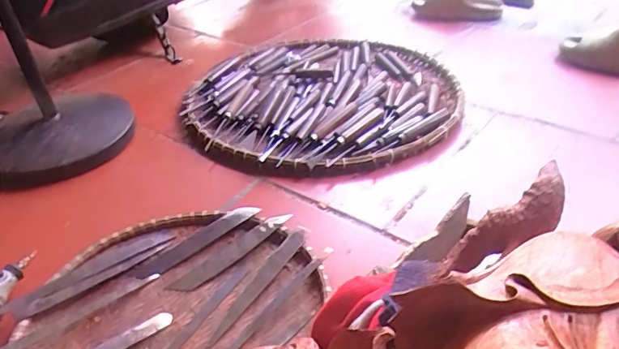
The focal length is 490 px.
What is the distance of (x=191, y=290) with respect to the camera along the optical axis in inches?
23.17

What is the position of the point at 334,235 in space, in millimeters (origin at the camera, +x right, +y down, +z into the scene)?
(32, 79, 630)

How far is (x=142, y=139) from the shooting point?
0.853m

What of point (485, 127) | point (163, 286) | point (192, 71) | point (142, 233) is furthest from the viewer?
point (192, 71)

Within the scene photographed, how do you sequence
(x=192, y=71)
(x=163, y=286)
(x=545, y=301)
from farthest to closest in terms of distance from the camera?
1. (x=192, y=71)
2. (x=163, y=286)
3. (x=545, y=301)

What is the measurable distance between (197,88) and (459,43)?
580mm

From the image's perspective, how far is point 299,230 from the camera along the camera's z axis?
627mm

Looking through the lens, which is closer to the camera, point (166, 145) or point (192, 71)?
point (166, 145)

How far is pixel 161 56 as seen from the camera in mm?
1128

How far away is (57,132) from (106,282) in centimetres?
32.9

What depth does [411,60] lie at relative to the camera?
1002 mm

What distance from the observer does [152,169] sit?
0.845 m

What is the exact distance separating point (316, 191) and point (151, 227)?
0.241 metres

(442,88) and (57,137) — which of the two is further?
(442,88)

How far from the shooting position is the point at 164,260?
630 millimetres

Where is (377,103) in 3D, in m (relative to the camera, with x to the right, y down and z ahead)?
(0.120, -0.126, 0.860)

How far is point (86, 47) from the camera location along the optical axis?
3.883ft

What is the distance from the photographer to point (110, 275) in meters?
0.605

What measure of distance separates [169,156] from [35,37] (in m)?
0.401

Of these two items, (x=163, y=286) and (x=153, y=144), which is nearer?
(x=163, y=286)

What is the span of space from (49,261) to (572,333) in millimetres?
693

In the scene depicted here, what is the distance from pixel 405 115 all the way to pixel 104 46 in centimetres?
77.8

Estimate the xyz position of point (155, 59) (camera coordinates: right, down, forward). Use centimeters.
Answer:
(-35.9, -26.6, 112.8)
